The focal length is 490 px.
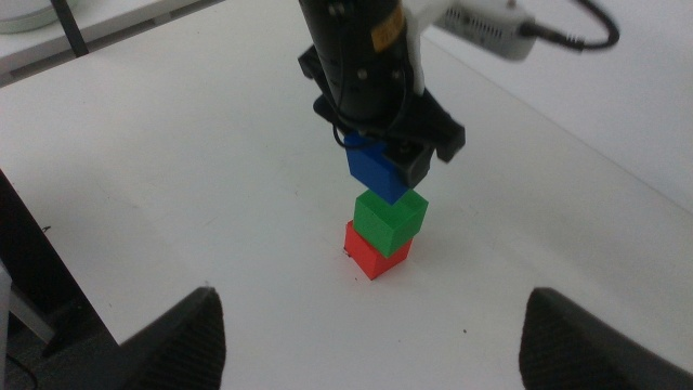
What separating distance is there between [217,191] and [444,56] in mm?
436

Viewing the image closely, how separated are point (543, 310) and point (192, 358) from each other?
7.5 cm

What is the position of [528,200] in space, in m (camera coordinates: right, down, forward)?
(0.240, 0.004, 0.620)

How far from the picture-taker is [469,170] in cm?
64.3

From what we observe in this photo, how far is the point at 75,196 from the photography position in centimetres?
55.5

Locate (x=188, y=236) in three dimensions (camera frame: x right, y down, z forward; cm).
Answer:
(-16.5, 4.3, 53.7)

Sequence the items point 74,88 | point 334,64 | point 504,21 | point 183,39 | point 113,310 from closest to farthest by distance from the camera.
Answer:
point 334,64
point 504,21
point 113,310
point 74,88
point 183,39

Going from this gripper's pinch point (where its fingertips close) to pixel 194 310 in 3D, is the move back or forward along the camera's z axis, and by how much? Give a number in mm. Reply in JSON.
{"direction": "back", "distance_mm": 19}

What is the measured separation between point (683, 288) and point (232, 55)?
2.175ft

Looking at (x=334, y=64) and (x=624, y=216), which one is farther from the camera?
(x=624, y=216)

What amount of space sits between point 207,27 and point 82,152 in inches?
11.59

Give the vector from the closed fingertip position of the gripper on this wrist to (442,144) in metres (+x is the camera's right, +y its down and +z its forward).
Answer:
(0.060, -0.067, 0.200)

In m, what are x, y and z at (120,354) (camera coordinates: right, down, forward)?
(-0.037, 0.027, 0.084)

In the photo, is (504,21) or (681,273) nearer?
(504,21)

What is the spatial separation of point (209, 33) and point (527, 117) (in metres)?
0.499

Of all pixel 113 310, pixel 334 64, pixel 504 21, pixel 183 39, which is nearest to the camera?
pixel 334 64

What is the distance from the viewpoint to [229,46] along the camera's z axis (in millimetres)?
748

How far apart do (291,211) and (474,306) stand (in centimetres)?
22.8

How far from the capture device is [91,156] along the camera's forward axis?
0.593 metres

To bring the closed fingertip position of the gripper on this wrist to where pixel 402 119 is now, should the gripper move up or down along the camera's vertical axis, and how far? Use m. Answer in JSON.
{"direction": "up", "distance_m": 0.084}

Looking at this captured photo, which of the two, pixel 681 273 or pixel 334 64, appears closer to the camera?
pixel 334 64

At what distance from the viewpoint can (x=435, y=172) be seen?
63.4cm

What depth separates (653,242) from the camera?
0.599 metres

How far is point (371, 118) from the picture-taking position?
326 mm

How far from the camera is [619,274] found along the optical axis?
566 millimetres

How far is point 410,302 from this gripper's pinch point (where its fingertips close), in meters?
0.410

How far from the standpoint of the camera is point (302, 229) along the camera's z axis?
0.557m
